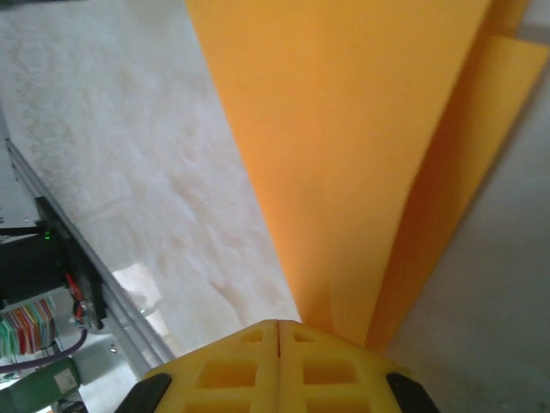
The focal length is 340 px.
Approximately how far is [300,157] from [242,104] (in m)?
0.027

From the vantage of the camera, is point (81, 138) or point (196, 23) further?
point (81, 138)

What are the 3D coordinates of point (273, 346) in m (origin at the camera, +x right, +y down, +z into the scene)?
(0.000, 0.030, 0.075)

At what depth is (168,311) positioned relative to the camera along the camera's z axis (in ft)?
0.637

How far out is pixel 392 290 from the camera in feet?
0.259

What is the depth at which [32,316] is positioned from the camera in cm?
68.2

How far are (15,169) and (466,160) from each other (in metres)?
0.702

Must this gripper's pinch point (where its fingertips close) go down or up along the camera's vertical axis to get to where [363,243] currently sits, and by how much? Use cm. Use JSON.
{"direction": "up", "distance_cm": 2.7}

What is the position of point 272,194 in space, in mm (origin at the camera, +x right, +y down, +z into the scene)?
(-1, -5, 100)

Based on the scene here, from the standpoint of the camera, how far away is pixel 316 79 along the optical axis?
0.080 metres

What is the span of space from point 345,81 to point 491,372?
6.7cm

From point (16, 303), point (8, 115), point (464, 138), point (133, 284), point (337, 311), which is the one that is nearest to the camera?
point (464, 138)

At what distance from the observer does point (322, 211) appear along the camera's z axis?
88mm

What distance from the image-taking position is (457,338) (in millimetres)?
71

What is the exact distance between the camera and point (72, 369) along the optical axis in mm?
641

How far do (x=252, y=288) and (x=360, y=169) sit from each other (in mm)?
66

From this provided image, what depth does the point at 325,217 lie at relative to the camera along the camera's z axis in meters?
0.087

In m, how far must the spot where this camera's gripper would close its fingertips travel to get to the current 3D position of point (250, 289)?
0.033

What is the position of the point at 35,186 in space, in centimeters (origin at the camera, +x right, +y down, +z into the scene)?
(-32.0, -3.2, 44.6)

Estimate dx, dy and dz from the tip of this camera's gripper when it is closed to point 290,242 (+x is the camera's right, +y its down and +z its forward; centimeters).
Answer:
(0.4, -2.6, 0.6)

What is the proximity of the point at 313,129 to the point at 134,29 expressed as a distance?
101 mm

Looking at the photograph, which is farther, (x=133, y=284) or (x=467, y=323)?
(x=133, y=284)

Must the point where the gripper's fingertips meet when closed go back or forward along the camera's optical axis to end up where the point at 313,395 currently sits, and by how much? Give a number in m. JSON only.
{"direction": "back", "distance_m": 0.035}

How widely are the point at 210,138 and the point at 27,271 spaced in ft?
1.037

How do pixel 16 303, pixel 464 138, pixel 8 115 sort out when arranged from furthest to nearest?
1. pixel 8 115
2. pixel 16 303
3. pixel 464 138

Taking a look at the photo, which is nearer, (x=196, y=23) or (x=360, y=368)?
(x=360, y=368)

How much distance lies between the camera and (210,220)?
13.2 cm
